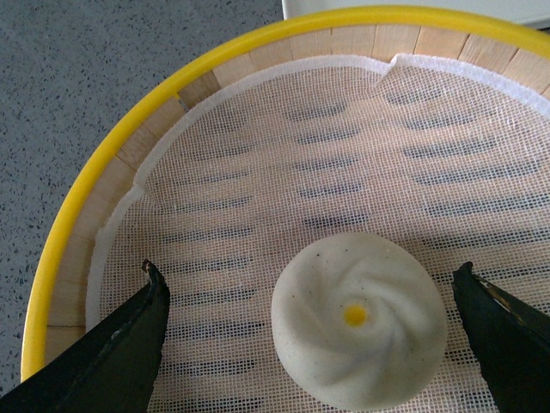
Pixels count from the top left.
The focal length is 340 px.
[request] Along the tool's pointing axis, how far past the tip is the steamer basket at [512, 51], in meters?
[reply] 0.062 m
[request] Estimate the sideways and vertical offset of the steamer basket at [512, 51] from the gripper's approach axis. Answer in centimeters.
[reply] right 8.0 cm, up 5.5 cm
